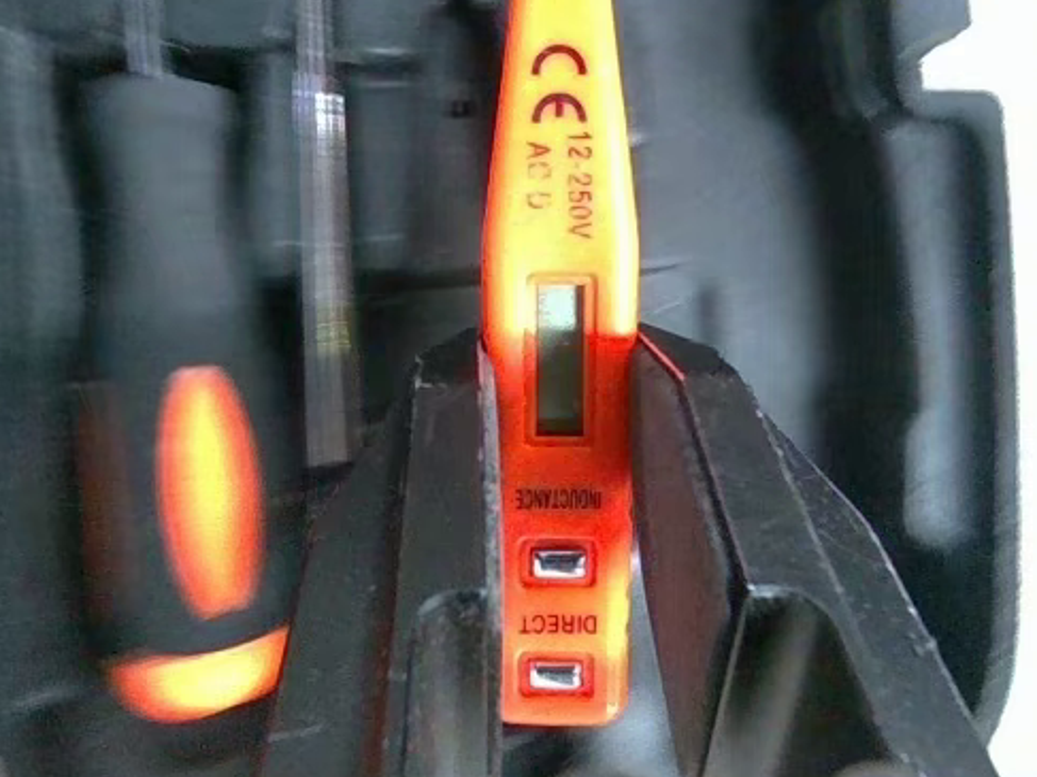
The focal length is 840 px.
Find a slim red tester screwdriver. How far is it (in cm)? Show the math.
Pixel: (554, 226)
Opposite edges: (482, 262), (639, 262)
Span in the image = 639 − 482 = 157 px
Real span ≈ 1.7 cm
Depth = focal length × real span ÷ span in the image = 840 × 1.7 ÷ 157 = 9.1 cm
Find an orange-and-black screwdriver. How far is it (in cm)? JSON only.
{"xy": [182, 482], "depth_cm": 10.7}
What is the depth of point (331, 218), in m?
0.126
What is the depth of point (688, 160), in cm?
14.4
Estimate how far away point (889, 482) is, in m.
0.129
